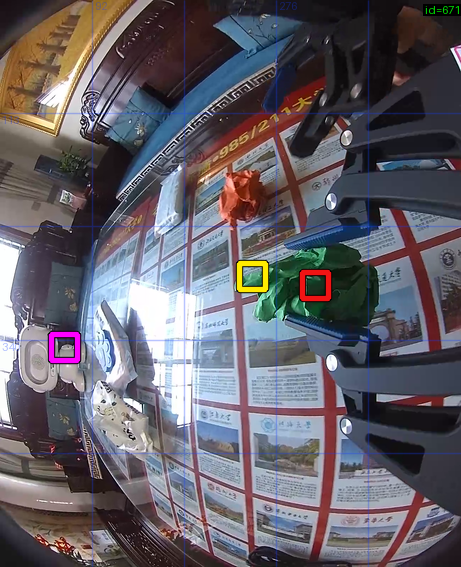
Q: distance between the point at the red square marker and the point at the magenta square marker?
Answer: about 92 centimetres
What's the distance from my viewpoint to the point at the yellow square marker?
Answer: about 12 centimetres
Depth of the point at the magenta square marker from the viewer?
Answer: about 63 centimetres
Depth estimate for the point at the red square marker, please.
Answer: about 10 centimetres
